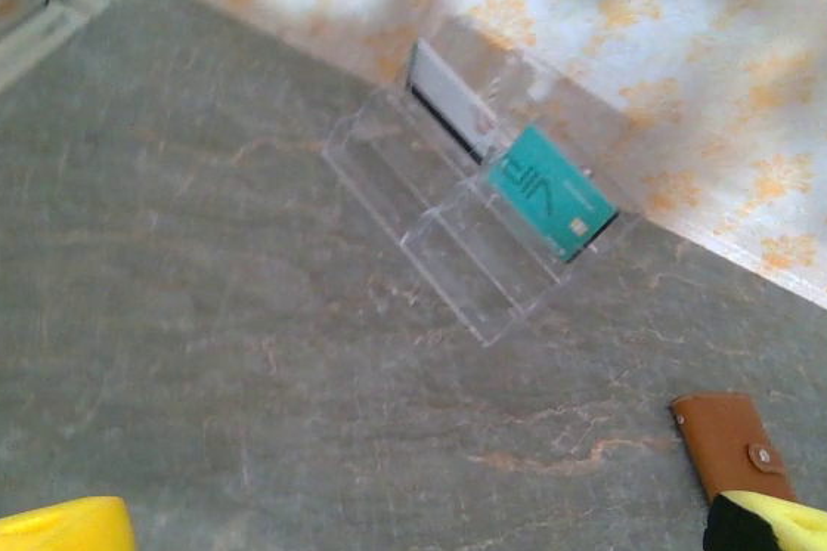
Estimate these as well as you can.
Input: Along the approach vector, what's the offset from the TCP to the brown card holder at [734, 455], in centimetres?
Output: 25.9
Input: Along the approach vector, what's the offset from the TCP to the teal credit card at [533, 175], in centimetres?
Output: 34.1
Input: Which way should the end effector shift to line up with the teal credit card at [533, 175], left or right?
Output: right
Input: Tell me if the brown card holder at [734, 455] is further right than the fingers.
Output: Yes
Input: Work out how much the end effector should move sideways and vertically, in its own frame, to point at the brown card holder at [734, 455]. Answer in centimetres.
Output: right by 22.6 / down by 20.1
